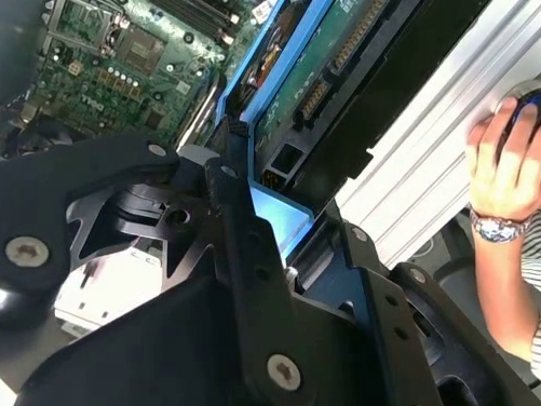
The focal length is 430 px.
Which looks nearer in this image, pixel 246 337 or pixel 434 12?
pixel 246 337

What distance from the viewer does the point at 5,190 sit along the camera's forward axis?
7.2 centimetres

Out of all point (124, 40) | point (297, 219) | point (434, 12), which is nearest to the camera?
point (434, 12)

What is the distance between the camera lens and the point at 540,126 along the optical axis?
0.45 meters

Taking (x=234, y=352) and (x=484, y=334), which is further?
(x=484, y=334)

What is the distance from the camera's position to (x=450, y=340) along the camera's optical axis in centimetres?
10.5

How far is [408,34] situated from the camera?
106 millimetres

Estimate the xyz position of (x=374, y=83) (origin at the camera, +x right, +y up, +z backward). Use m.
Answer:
(0.027, 0.031, -0.113)

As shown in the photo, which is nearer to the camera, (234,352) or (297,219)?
(234,352)

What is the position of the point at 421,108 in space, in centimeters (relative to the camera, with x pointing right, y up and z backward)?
(17.6, 11.0, -50.6)

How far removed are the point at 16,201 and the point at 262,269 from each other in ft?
0.15

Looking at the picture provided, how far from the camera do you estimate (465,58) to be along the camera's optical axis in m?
0.47

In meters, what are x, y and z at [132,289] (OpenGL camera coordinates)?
(-0.219, -0.138, -0.672)

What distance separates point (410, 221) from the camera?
23.60 inches

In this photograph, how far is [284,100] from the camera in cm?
13.8

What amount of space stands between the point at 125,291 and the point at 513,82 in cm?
60.2

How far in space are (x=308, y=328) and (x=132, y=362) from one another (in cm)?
3.6

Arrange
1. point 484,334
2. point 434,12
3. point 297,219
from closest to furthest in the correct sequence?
point 434,12 → point 297,219 → point 484,334

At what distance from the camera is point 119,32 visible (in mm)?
425

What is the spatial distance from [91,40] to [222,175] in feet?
1.28

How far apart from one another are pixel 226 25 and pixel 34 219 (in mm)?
389

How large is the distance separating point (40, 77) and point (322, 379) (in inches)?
19.19

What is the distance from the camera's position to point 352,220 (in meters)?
0.60
